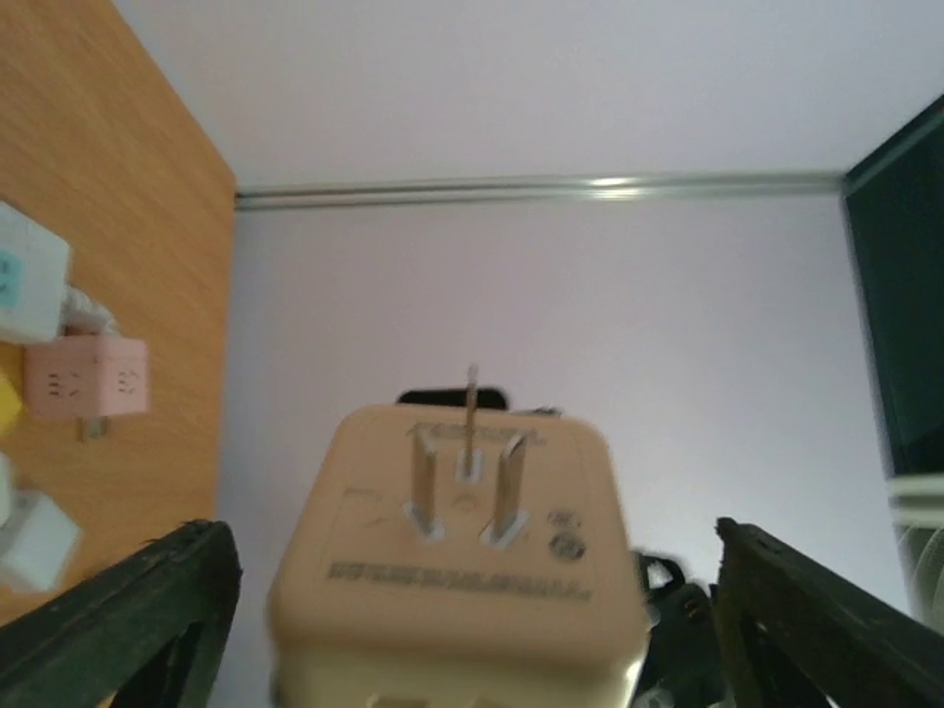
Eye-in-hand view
Input: How far ahead of the fingertips is the white cube at (x=34, y=254), measured along the gripper's pointing direction? Round it. Reply in plain English.
Output: The forward offset of the white cube at (x=34, y=254) from the gripper's fingertips along the gripper's pointing direction is 30 cm.
Input: Is the gripper to the left of the white cube at (x=34, y=254) in the image? Write 1 for yes and 0 for no.
Output: 0
